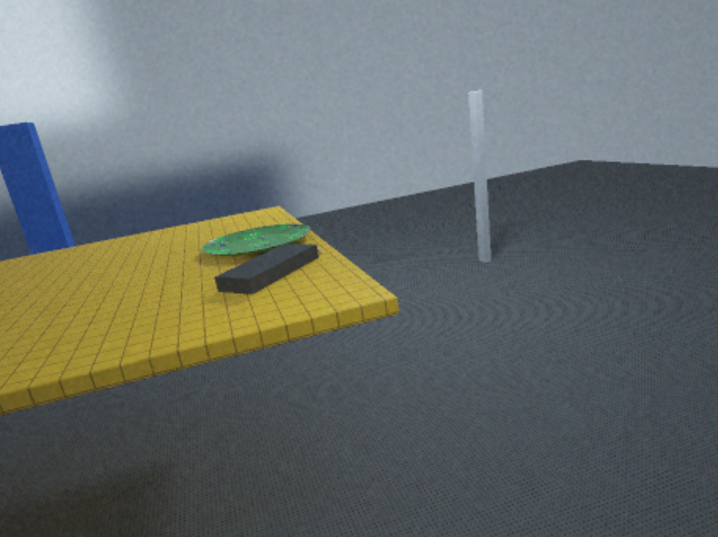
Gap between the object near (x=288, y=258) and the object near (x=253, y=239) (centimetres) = 4.7
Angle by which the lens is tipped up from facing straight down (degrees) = 73
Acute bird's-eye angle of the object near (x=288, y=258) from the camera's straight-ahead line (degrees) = 32
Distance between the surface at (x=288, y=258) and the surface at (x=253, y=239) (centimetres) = 37.0
